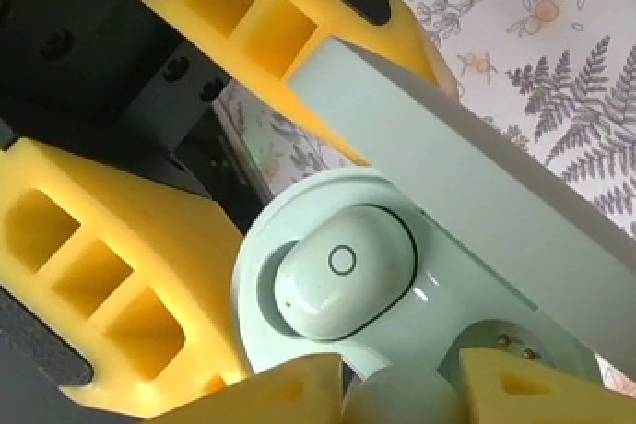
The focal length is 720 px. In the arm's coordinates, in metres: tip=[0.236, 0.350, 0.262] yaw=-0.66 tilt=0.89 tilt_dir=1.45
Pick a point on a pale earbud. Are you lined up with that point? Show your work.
Pale earbud: pixel (406, 421)
Spot straight below the gripper: (401, 386)
Gap right in the image ≈ 0.007 m
Gap up in the image ≈ -0.003 m
Image right, in the arm's axes = (cos(yaw), sin(yaw)) = (cos(-0.66), sin(-0.66)) = (0.790, -0.613)
Image up, in the arm's axes = (-sin(yaw), cos(yaw)) = (0.613, 0.790)
Move = gap right · image right + gap up · image up = 0.007 · (0.790, -0.613) + (-0.003) · (0.613, 0.790) = (0.004, -0.007) m
Goal = tip + move = (0.236, 0.350) + (0.004, -0.007) = (0.240, 0.343) m
Distance to move = √(0.004² + (-0.007)²) = 0.008 m
Lined up (within 0.02 m)? 0.008 < 0.02, so yes
